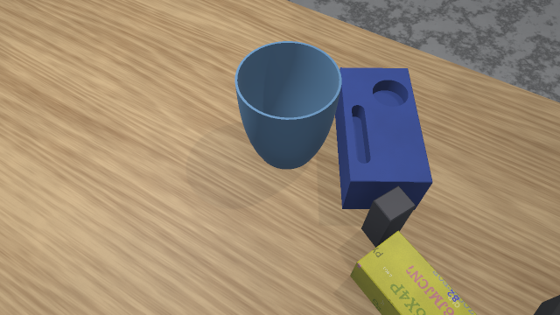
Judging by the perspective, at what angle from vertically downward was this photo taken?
approximately 33 degrees
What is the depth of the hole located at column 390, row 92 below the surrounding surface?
approximately 1.5 centimetres
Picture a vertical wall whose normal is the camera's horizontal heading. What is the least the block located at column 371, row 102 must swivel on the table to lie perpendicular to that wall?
approximately 1 degree
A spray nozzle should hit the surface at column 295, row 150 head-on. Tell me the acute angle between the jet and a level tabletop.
approximately 6 degrees
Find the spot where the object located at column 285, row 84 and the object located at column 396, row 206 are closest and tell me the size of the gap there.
approximately 7.2 centimetres
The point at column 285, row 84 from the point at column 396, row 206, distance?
approximately 16.5 centimetres
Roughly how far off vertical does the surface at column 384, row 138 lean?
approximately 90 degrees
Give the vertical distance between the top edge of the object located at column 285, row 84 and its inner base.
approximately 9.6 centimetres
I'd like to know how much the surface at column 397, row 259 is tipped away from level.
approximately 0 degrees
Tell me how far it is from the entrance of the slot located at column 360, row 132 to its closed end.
approximately 1.8 centimetres
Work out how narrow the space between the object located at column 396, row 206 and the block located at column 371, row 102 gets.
approximately 0.6 centimetres
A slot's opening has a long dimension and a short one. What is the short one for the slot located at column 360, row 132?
approximately 1.2 centimetres
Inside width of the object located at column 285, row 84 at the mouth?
approximately 8.5 centimetres
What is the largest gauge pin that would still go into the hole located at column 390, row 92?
approximately 3.4 centimetres
